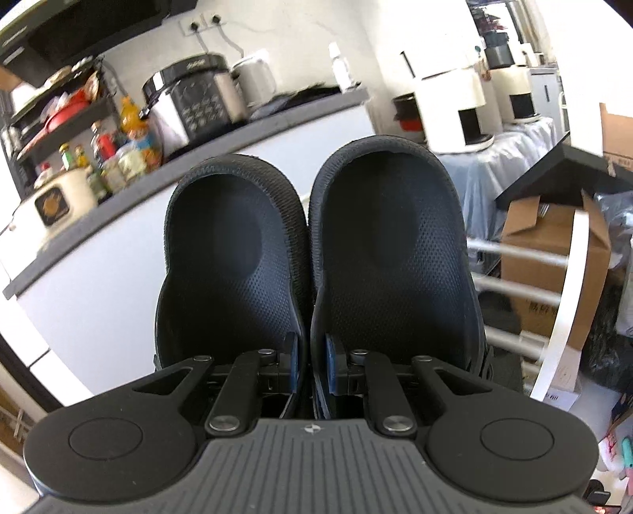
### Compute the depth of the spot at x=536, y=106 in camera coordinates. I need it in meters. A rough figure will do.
0.92 m

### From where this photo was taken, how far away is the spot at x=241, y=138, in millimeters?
568 mm

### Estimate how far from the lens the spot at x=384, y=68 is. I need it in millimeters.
1173 mm

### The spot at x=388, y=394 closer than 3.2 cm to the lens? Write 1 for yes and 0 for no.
0

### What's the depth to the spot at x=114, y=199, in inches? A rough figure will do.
19 in

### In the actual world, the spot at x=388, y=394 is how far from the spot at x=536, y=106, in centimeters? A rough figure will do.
155 cm

